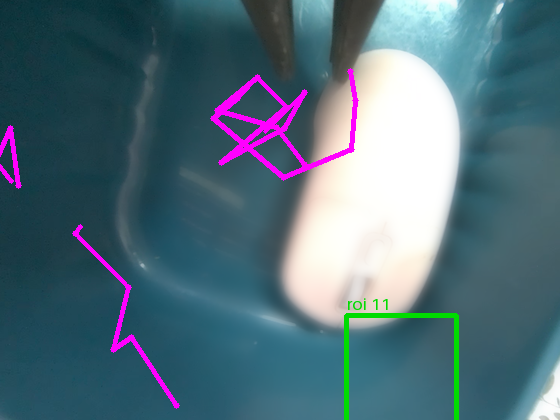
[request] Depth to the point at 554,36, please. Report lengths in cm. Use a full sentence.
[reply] The distance from the camera to the point at 554,36 comes out to 8 centimetres.
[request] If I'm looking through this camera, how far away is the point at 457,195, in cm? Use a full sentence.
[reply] The point at 457,195 is at a depth of 10 centimetres.
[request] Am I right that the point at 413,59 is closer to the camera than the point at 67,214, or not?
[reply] yes
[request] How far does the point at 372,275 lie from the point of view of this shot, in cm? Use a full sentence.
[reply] Looking through the camera, the point at 372,275 is about 10 centimetres away.
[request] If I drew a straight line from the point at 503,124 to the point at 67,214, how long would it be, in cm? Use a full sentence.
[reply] The 3D distance between the point at 503,124 and the point at 67,214 comes to 17 centimetres.
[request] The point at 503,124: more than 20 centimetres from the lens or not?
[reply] no
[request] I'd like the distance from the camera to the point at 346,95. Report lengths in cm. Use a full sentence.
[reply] The distance from the camera to the point at 346,95 comes out to 9 centimetres.
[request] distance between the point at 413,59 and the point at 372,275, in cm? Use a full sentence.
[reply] Measured in 3D, the distance from the point at 413,59 to the point at 372,275 is 8 centimetres.
